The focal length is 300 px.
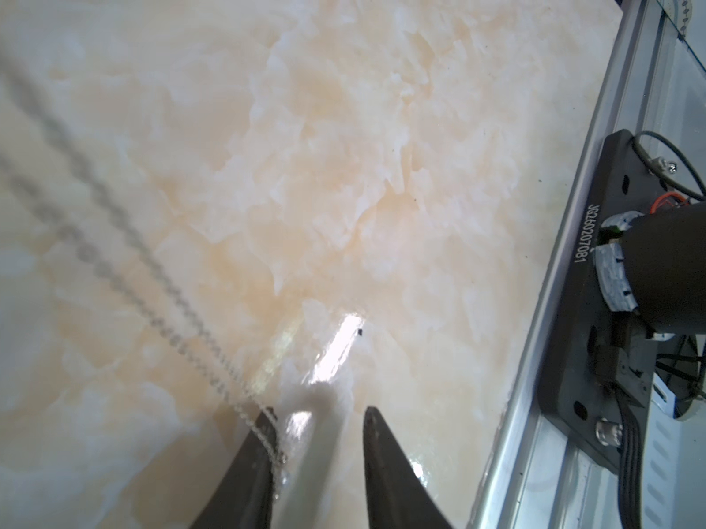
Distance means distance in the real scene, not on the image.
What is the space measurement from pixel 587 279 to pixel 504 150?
0.264ft

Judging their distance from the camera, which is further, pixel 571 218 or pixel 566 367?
pixel 571 218

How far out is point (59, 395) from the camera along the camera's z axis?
0.074m

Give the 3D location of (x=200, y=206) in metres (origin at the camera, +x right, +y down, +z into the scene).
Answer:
(-0.053, -0.019, 0.098)

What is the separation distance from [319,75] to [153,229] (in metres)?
0.092

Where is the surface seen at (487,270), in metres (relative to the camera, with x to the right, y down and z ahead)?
(0.066, 0.003, 0.156)

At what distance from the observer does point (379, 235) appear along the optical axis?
13.0 centimetres

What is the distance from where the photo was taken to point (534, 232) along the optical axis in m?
0.178

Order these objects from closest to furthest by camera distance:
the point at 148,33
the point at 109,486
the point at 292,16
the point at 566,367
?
the point at 109,486, the point at 148,33, the point at 292,16, the point at 566,367

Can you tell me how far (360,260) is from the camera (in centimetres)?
12.4

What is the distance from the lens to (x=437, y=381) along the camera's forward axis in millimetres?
132

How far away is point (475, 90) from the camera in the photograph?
0.174 metres

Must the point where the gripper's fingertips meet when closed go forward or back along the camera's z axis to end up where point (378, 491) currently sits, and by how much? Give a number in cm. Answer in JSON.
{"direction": "back", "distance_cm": 1.7}

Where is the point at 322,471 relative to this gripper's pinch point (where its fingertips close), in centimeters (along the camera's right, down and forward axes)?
(-0.1, 1.9, 0.8)

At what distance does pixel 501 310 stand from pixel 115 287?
16.2 centimetres

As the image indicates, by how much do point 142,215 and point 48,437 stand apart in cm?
6.2

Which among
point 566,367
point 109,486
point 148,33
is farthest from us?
point 566,367

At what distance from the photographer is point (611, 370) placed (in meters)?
0.163

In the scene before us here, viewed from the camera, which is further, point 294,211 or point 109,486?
point 294,211

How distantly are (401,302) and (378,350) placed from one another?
2.2cm

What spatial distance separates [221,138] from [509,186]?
15.2 centimetres

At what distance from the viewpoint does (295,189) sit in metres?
0.115

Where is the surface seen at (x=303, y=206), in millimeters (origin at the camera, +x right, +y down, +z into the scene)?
(-20, -22, 115)

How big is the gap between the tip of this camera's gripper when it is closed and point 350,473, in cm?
2.7

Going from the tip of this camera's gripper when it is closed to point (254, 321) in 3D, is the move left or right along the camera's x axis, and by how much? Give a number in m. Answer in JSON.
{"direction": "left", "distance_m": 0.024}

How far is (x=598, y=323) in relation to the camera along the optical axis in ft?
0.575

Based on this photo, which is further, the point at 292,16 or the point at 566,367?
the point at 566,367
